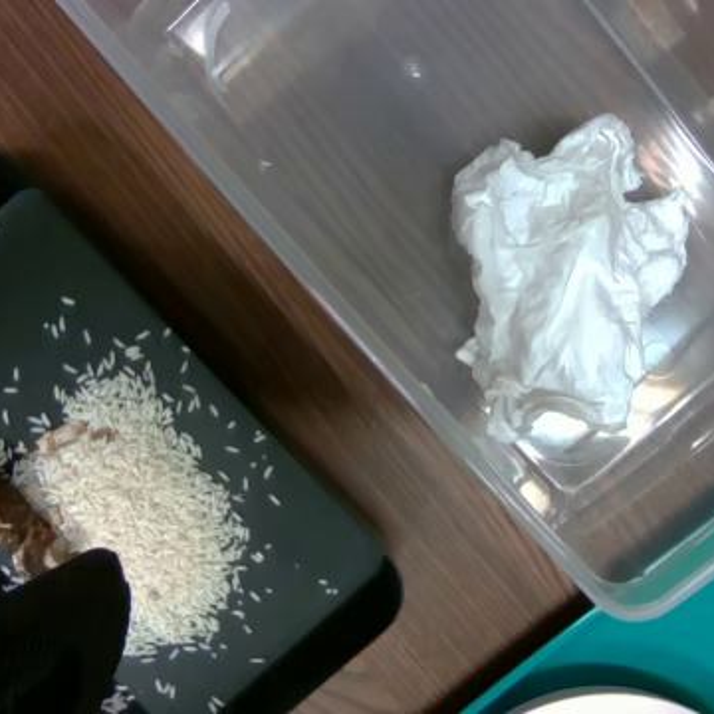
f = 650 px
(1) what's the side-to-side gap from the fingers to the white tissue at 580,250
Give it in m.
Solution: 0.058 meters to the right
